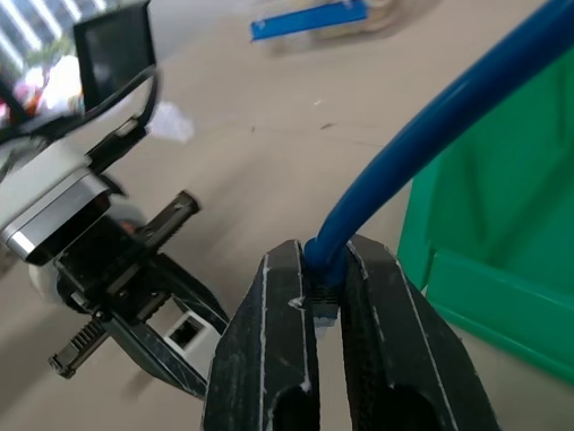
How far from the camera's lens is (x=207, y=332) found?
7.62 inches

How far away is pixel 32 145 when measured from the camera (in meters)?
0.232

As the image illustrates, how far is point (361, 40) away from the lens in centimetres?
47.9

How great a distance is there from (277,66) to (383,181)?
0.482 m

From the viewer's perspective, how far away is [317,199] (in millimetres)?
306

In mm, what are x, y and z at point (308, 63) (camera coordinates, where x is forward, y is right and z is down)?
(488, 24, -167)

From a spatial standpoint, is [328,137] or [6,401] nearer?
[6,401]

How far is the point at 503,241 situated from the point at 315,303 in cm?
15.0

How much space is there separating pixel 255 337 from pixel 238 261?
22.3 centimetres

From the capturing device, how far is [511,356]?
0.175 meters

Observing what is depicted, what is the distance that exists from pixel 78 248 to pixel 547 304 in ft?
0.605

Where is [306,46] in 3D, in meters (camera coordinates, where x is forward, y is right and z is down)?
(0.526, 0.023, -0.201)

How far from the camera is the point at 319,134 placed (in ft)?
1.213

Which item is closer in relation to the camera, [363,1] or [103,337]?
[103,337]

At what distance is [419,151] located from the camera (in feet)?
0.209

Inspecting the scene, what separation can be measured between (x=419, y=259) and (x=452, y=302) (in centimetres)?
2.0

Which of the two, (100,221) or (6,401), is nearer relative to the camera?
(100,221)

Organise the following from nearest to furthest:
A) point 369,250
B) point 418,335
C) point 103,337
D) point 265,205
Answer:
point 418,335 → point 369,250 → point 103,337 → point 265,205

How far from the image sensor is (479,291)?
16.4 cm

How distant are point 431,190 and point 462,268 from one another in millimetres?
31

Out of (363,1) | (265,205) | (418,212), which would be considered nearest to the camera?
(418,212)

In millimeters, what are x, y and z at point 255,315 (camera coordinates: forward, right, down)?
(69, -5, 15)

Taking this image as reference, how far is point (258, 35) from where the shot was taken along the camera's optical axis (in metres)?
0.522
